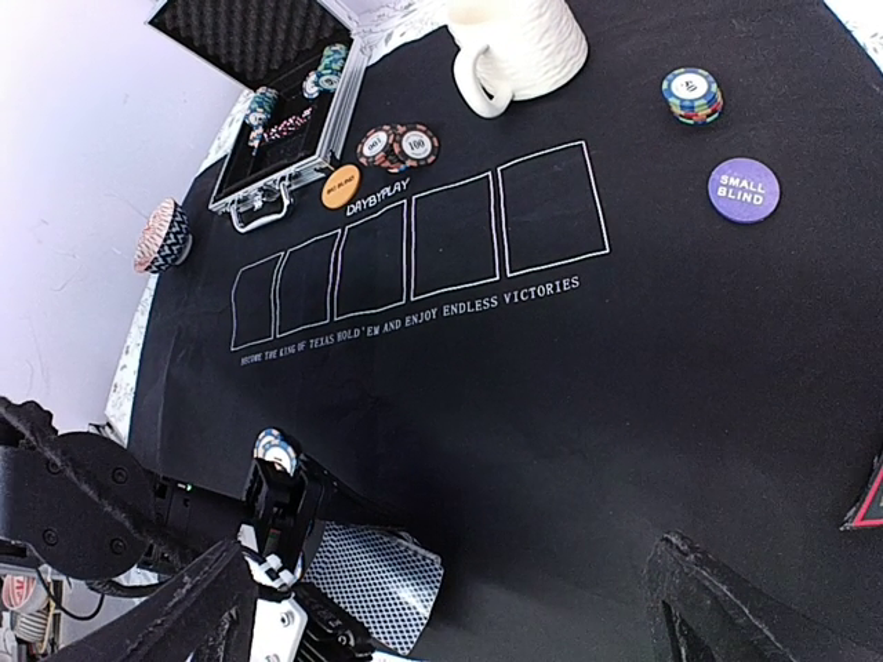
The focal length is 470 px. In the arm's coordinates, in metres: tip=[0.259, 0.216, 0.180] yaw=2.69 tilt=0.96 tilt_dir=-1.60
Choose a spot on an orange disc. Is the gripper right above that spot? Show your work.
Orange disc: at (341, 186)
Spot straight below the gripper: (609, 528)
Offset right in the picture: about -0.208 m
Offset up in the picture: about 0.314 m
Picture right, in the arm's axes = (cos(yaw), sin(yaw)) = (cos(2.69), sin(2.69)) = (-0.900, 0.436)
Picture up, in the arm's axes = (-sin(yaw), cos(yaw)) = (-0.436, -0.900)
Move = offset right * picture right + offset up * picture up = -0.208 * (-0.900, 0.436) + 0.314 * (-0.436, -0.900) = (0.050, -0.373) m
Goal = tip + move = (0.259, 0.216) + (0.050, -0.373) = (0.309, -0.157) m
Length of the move = sqrt(0.050^2 + (-0.373)^2) = 0.376 m
Lined up (within 0.02 m)? 0.376 >= 0.02, so no
